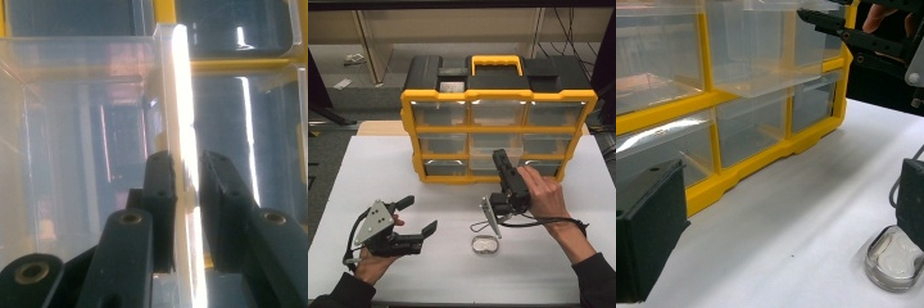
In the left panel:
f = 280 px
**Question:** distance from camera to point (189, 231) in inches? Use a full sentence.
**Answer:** In camera coordinates, point (189, 231) has a depth of 3.4 inches.

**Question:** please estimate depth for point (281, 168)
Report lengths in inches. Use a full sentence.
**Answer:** The camera is separated from point (281, 168) by 7.0 inches.

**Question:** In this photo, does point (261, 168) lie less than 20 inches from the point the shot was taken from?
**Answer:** Yes

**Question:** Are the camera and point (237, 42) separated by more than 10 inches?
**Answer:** No

